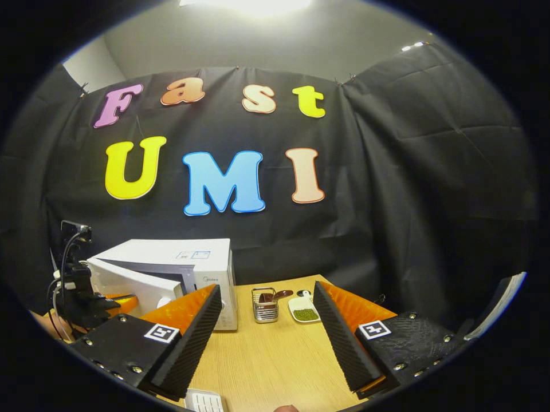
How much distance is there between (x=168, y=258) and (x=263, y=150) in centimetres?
64.9

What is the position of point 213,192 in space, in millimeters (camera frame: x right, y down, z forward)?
(-254, -65, 737)

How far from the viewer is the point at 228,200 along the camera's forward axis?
2.476 feet

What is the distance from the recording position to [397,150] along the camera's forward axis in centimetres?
69.9

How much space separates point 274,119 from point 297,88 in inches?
13.27

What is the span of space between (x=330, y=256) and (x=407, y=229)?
406 millimetres

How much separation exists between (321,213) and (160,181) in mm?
749

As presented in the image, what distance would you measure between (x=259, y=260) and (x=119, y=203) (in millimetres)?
695

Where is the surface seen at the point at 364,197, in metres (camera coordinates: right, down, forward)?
(0.470, -0.051, 0.884)

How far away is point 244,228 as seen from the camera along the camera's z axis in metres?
0.766

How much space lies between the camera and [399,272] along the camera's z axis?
2.234 feet

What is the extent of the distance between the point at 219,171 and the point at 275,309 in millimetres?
632

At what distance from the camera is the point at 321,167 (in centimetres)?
88.4

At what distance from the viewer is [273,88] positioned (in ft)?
2.809

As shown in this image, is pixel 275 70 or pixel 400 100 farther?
pixel 275 70

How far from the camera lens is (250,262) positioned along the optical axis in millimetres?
758

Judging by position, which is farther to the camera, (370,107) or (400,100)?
(370,107)

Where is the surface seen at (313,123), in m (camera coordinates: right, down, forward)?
(0.213, -0.513, 0.902)

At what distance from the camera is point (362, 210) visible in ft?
2.896

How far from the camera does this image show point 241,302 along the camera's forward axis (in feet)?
1.821
